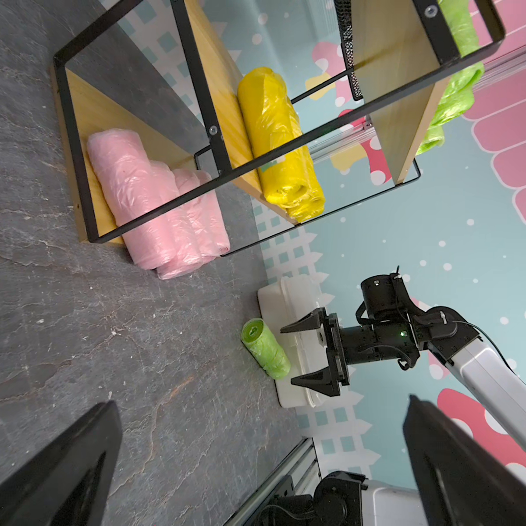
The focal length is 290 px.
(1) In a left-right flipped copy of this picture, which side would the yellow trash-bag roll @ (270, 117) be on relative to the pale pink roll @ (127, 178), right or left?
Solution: Left
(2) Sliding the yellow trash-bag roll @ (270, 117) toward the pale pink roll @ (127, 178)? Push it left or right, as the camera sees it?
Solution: Left
